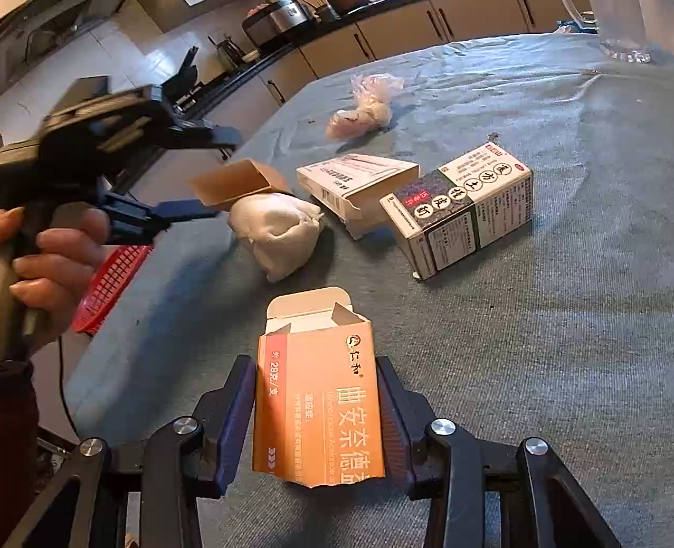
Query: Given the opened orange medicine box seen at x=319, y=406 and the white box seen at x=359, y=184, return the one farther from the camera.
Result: The white box
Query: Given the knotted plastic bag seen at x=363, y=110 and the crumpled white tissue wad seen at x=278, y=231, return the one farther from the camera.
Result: The knotted plastic bag
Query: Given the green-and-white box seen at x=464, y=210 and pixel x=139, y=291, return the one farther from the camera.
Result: Pixel x=139, y=291
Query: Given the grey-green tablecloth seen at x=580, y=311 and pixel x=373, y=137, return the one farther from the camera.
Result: Pixel x=373, y=137
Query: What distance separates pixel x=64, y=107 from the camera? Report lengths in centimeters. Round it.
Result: ~14 cm
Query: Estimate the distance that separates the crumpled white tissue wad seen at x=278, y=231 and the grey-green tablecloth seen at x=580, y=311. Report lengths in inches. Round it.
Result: ~6 in
